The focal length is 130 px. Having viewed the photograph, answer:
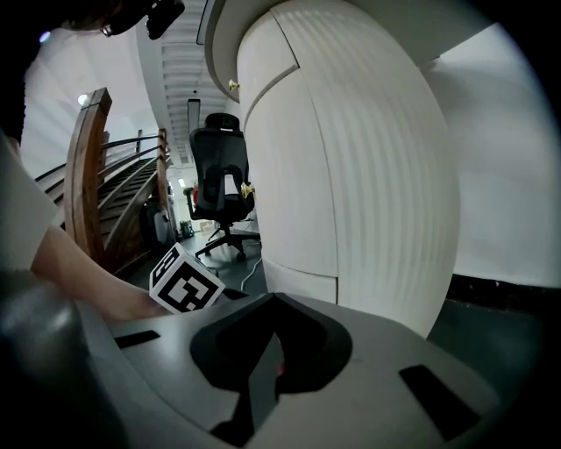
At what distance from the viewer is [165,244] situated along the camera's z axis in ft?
5.25

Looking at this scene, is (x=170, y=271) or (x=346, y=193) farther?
(x=170, y=271)

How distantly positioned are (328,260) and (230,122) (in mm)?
1188

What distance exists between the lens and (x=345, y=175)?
96 millimetres

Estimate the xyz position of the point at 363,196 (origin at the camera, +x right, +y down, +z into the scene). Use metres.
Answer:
(0.065, -0.023, 0.092)

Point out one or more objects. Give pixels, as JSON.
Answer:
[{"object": "wooden stair rail", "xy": [83, 176]}]

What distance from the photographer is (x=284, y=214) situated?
14.4cm

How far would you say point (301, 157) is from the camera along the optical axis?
11.5cm

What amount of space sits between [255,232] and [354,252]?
1467 millimetres

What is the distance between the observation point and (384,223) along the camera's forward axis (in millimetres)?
85

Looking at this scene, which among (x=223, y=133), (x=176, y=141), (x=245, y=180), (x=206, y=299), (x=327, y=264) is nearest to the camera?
(x=327, y=264)

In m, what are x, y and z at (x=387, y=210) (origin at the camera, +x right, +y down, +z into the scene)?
(0.080, -0.012, 0.082)

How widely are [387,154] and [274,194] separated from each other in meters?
0.12

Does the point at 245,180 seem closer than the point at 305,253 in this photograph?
No

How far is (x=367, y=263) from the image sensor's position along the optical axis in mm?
98

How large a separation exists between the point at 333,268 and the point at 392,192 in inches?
3.25

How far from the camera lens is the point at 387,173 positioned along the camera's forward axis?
7.6 centimetres

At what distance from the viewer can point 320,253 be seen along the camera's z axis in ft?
0.41
